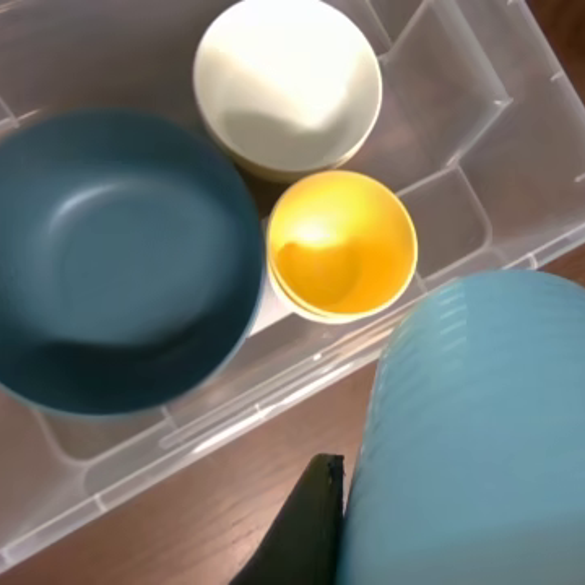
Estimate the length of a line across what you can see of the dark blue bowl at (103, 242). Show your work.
True size ≈ 16.8 cm
Edge pixels: (101, 111), (101, 413)
Size in the image = 413 − 111 = 302 px
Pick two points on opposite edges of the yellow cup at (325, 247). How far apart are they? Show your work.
True size ≈ 8.0 cm
Edge pixels: (267, 247), (416, 247)
Size in the image = 416 − 267 = 149 px
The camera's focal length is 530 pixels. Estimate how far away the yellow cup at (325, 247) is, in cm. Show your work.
Depth = focal length × true size ÷ size in the image = 530 × 8.0 ÷ 149 = 28.5 cm
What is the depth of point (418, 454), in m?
0.075
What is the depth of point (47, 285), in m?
0.329
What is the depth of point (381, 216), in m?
0.289
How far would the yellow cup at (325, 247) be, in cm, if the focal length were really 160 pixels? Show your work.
Depth = focal length × true size ÷ size in the image = 160 × 8.0 ÷ 149 = 8.6 cm
